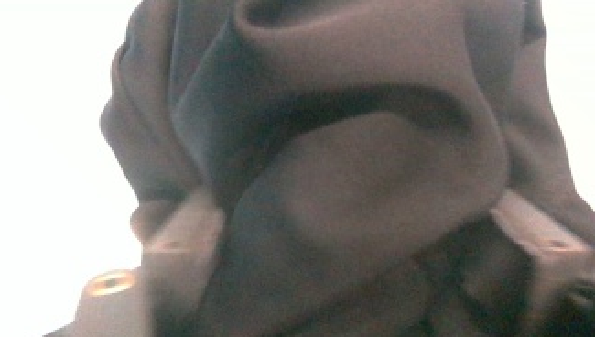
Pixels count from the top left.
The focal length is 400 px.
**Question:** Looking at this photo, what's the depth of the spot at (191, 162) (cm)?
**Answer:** 9 cm

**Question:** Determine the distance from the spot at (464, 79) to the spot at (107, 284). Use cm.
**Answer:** 7 cm

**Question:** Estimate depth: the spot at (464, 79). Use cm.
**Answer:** 7 cm

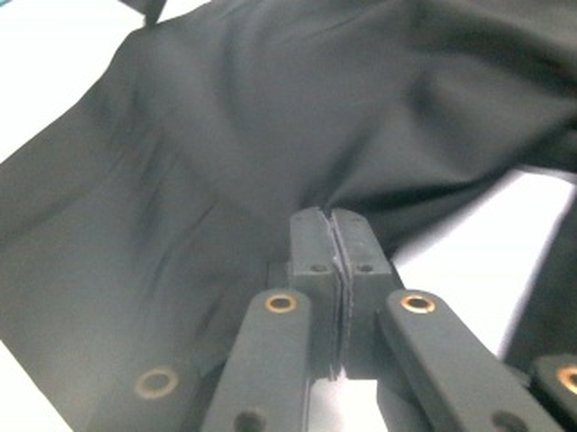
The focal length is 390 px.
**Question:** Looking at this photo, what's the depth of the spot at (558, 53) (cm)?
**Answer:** 15 cm

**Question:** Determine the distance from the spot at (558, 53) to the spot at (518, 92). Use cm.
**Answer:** 2 cm

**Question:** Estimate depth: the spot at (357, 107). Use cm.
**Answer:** 16 cm

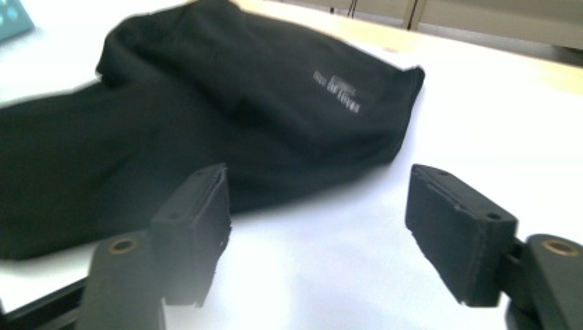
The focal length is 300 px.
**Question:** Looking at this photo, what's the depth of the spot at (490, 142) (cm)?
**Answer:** 22 cm

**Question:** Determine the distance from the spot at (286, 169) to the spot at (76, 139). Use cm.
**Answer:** 14 cm

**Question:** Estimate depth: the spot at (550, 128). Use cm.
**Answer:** 23 cm

